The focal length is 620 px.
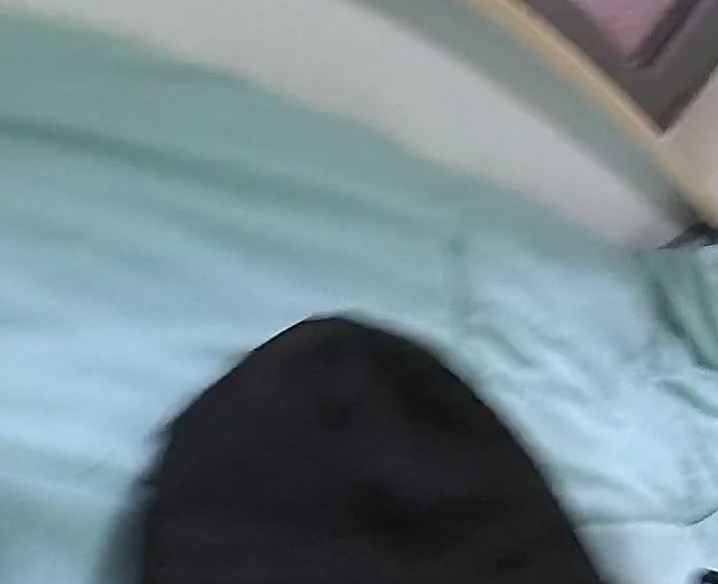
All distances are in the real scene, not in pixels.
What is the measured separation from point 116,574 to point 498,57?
0.522 m

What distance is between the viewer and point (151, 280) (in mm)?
306

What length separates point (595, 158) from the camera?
2.162 ft

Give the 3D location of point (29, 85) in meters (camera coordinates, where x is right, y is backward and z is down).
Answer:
(-0.193, -0.330, -0.141)

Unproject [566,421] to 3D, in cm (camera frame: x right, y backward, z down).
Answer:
(17.4, -48.0, 9.7)

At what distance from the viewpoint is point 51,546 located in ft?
0.593

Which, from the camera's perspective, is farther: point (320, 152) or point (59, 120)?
point (320, 152)

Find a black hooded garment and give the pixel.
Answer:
(369,496)

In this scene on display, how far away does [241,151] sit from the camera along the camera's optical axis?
408 millimetres

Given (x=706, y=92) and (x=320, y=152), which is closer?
(x=320, y=152)

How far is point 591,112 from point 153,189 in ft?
1.568

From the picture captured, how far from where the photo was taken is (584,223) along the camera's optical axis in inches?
28.52

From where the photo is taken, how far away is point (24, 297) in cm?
25.0

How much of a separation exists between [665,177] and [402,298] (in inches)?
19.46

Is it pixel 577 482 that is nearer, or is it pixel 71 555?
pixel 71 555

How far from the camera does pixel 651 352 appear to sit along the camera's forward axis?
2.234 ft

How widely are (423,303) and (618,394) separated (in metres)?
0.268

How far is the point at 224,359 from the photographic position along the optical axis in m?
0.304
